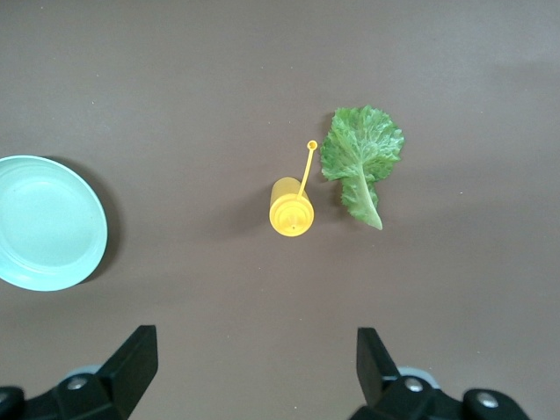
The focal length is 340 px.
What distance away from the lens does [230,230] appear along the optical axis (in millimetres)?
510

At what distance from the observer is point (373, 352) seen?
123 mm

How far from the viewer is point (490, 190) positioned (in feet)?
1.64

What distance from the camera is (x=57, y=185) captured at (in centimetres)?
48.4

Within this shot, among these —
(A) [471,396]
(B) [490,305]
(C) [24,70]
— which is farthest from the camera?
(B) [490,305]

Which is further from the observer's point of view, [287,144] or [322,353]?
[322,353]

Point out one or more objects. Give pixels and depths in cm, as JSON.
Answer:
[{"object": "squeeze bottle", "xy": [290, 210], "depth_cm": 35.1}]

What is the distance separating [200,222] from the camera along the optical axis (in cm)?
50.6

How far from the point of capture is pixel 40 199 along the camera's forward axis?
0.49m

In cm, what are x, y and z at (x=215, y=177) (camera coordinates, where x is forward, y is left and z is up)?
(49.2, 9.2, 4.6)

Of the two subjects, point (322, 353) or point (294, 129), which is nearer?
point (294, 129)

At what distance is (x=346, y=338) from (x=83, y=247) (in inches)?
17.08

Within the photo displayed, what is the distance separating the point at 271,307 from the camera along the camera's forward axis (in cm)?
53.8

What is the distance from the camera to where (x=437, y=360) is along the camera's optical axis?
565mm

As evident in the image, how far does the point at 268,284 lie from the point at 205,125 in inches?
10.05

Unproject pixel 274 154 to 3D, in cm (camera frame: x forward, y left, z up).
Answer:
(48.6, 0.7, 8.0)

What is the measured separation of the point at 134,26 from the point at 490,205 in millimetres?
563

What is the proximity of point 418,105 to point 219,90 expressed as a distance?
0.913 ft
